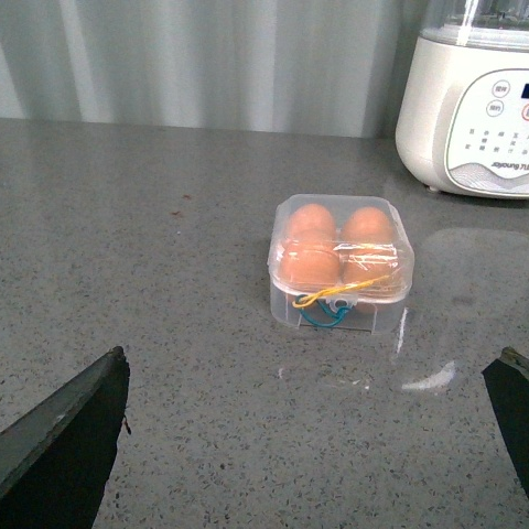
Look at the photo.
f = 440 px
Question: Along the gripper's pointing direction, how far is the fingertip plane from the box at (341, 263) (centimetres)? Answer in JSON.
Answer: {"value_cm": 18.4}

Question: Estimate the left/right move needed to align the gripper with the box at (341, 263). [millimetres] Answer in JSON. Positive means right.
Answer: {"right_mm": 41}

